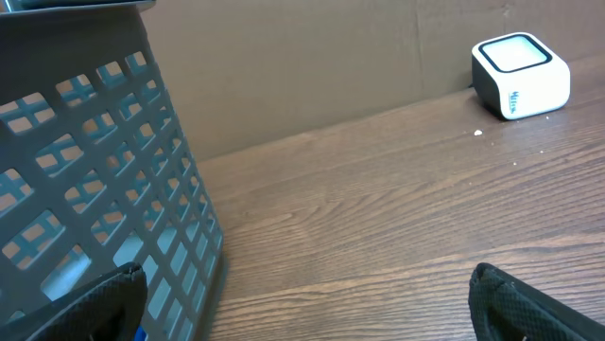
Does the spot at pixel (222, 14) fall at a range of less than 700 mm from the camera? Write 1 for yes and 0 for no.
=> 1
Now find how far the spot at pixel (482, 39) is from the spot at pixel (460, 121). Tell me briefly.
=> approx 180 mm
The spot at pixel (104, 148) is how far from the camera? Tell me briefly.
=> Somewhere near 180 mm.
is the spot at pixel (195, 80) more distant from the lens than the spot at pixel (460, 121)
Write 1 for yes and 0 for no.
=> 1
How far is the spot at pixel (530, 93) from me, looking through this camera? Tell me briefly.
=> I'd say 420 mm.
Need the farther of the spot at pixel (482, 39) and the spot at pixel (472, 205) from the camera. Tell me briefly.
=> The spot at pixel (482, 39) is deeper.
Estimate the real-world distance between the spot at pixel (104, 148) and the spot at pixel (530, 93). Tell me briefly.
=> It's about 503 mm.
